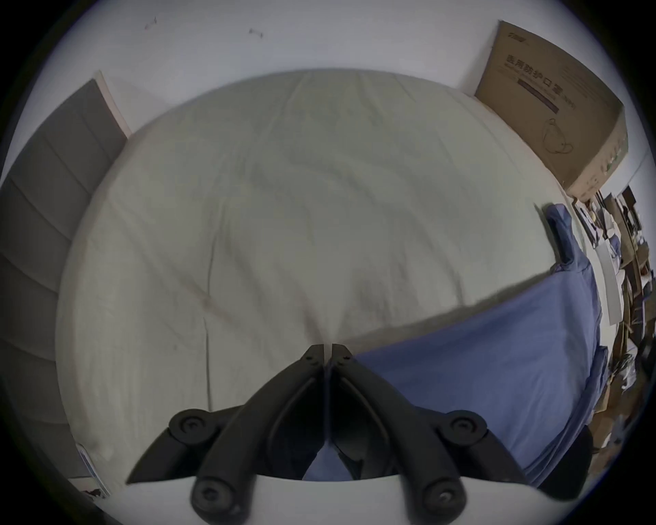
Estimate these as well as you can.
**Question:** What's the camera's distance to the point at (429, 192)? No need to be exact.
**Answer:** Roughly 19 cm from the viewpoint.

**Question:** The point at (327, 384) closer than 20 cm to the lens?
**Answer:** yes

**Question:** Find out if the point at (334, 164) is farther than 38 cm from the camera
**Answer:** no

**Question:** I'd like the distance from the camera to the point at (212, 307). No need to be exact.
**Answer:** I'd say 14 cm.

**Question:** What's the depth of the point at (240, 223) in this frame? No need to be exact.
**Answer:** I'd estimate 17 cm.

